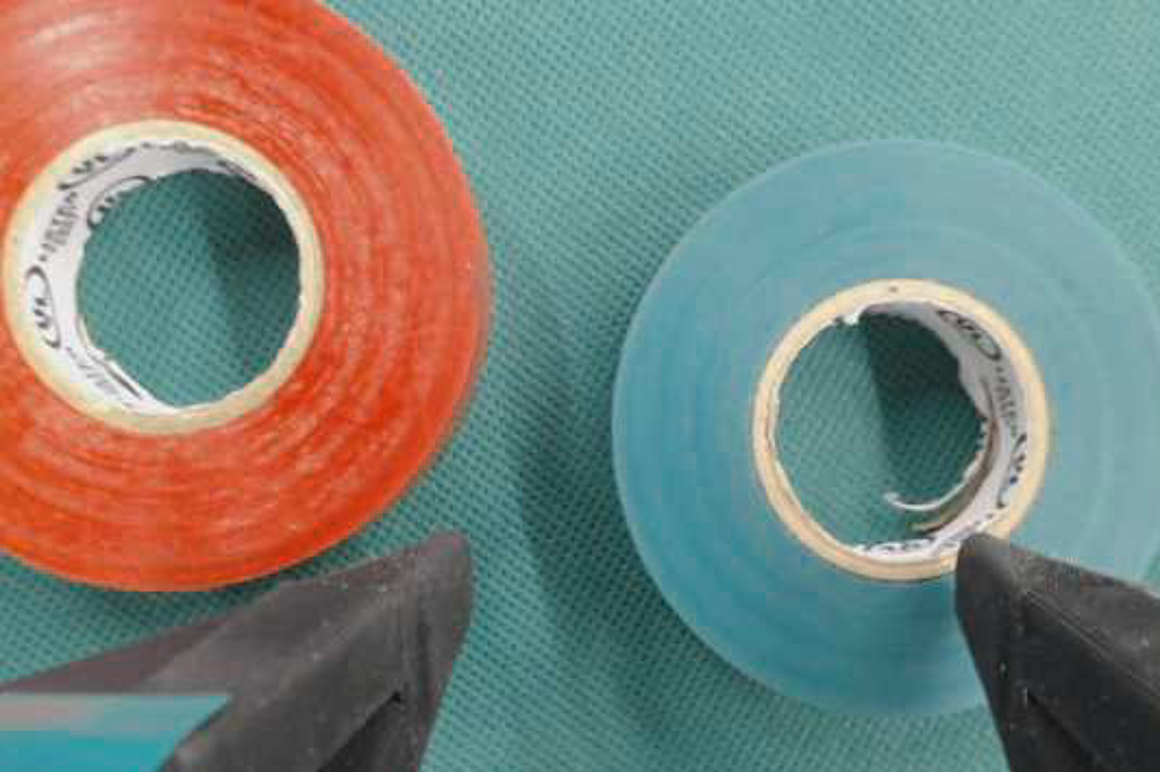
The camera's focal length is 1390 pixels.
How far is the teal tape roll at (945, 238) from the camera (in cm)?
17.3
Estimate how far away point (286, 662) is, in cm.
11.6
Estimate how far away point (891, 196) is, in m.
0.17
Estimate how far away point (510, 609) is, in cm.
18.5
